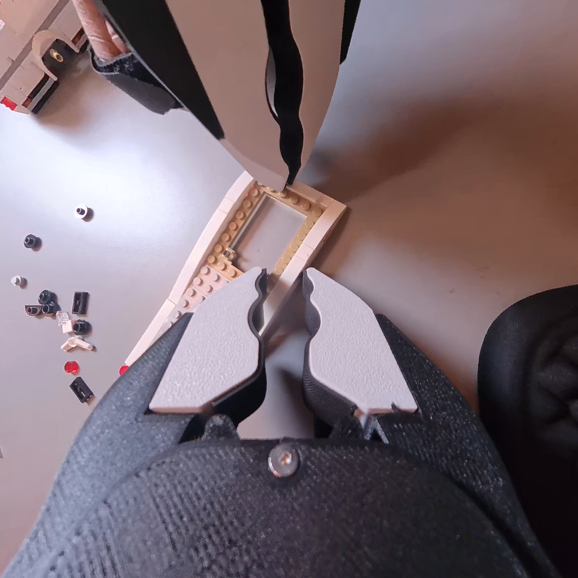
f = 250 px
Question: What's the range from the camera to the point at (308, 539) (millimeters)?
Answer: 40mm.

Question: I'd like the distance from the camera to the point at (72, 235). Use millimeters.
Answer: 186mm.

Question: Which one is closer to the lens, the point at (540, 305) or the bench near (440, 216), in this image?
Answer: The point at (540, 305).

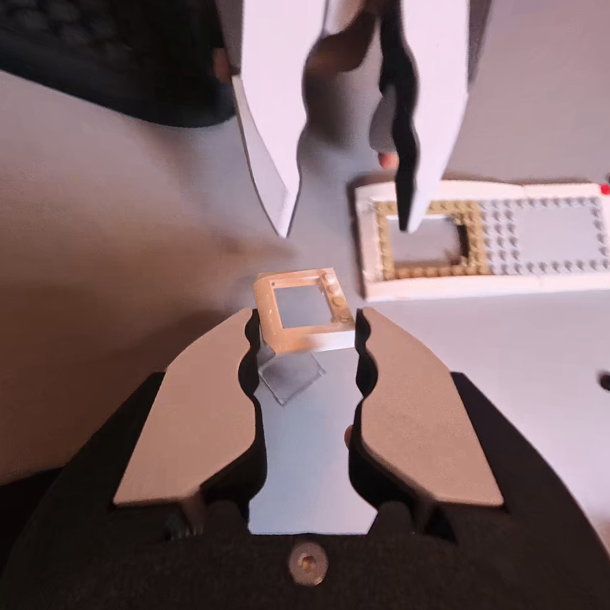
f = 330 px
Question: What's the range from the camera to the grey worktop near (521, 366) (millimeters)?
Answer: 185mm.

Question: I'd like the distance from the camera to the point at (46, 459). Use millimeters.
Answer: 154mm.

Question: Which one is closer to the lens, the point at (49, 7) or the point at (434, 156), in this image?
Answer: The point at (434, 156).

